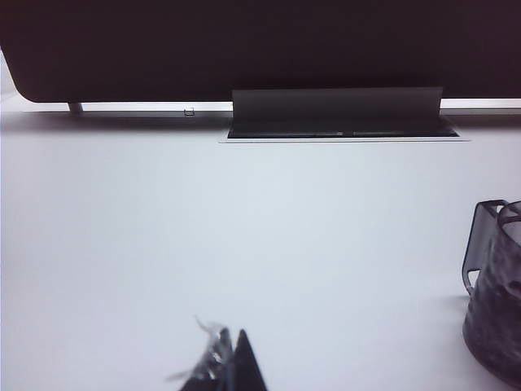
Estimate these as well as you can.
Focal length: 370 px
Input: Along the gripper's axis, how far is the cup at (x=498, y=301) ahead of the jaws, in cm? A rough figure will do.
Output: Roughly 10 cm.
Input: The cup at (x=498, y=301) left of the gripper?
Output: No.
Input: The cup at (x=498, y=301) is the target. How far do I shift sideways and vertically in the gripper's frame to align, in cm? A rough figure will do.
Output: Right 15 cm, then down 9 cm.
